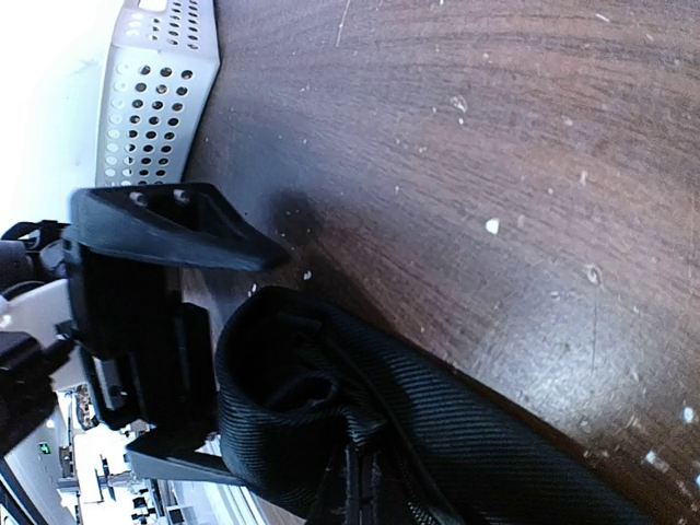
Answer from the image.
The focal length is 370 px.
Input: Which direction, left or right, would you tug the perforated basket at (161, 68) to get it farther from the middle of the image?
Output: left
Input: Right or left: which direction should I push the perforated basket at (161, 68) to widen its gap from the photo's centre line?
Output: left
